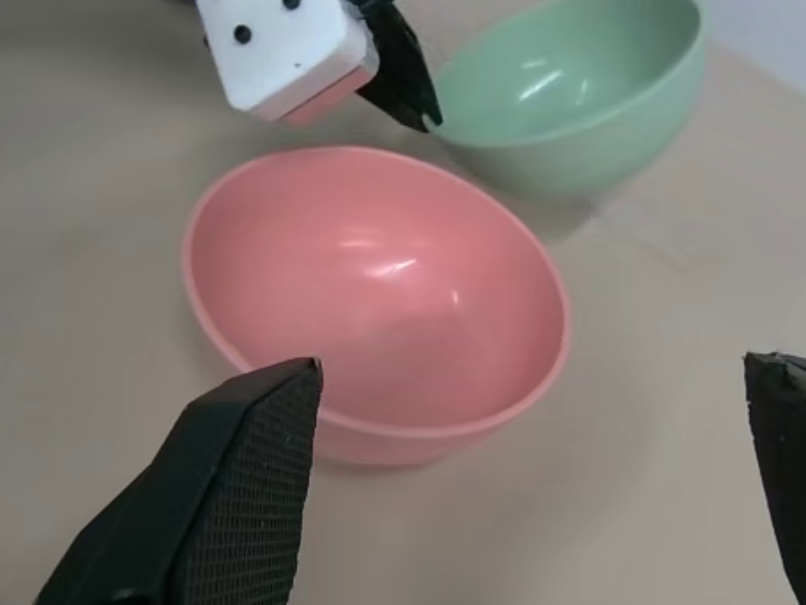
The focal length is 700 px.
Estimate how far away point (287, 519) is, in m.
0.086
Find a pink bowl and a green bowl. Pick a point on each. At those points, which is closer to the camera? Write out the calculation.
Pink bowl: pixel (361, 259), depth ~ 29.5 cm
Green bowl: pixel (570, 98), depth ~ 37.7 cm
Comparison: 29.5 < 37.7
Closer to the camera: pink bowl
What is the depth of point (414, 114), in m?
0.319
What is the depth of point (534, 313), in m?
0.276
